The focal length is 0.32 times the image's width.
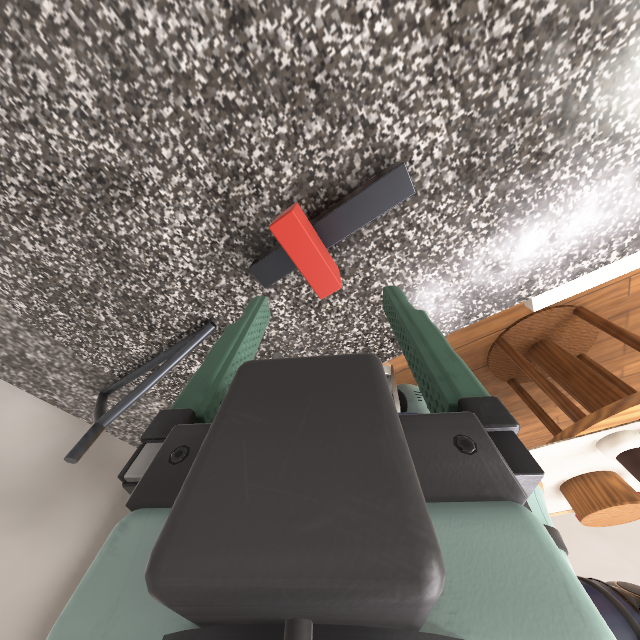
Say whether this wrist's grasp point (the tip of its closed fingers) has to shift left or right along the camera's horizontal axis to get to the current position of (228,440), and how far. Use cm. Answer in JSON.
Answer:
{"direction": "left", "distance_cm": 1.7}

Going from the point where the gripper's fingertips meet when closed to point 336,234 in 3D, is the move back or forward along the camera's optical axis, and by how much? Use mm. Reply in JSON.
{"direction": "forward", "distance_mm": 120}

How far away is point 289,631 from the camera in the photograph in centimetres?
2.6

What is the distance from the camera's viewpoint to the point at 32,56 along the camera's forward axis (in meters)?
0.229

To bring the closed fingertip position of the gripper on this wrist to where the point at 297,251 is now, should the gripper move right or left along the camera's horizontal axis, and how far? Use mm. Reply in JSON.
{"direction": "left", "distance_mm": 27}

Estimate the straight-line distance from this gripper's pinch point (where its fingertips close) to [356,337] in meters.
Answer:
0.261

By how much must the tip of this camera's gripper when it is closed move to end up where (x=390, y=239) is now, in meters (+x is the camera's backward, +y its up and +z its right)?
(-0.157, 0.098, 0.094)

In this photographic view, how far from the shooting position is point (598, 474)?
105.4 centimetres

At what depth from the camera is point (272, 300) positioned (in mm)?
377

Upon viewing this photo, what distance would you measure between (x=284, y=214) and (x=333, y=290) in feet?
0.305

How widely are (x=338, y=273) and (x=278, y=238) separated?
86mm

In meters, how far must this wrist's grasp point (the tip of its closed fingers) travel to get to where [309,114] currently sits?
0.225

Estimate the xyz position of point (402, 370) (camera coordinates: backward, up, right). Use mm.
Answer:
(-1756, -377, 615)

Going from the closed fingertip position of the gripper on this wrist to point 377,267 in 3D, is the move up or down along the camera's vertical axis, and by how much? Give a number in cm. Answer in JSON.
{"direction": "up", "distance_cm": 6.4}

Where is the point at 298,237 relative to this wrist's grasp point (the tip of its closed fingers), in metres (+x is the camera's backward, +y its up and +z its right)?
(-0.066, 0.069, -0.025)

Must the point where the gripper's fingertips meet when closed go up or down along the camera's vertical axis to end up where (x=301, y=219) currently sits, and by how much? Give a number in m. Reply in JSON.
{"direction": "up", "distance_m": 0.088}

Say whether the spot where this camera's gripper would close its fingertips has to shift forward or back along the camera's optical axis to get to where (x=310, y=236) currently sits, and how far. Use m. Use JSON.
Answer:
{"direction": "forward", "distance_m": 0.067}

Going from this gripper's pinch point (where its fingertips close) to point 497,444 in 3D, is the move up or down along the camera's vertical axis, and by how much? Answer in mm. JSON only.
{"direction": "down", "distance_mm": 46}

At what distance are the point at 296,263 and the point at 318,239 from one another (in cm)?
4.8

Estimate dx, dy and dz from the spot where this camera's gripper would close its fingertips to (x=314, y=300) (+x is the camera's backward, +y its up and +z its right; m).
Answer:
(-0.209, 0.018, -0.012)
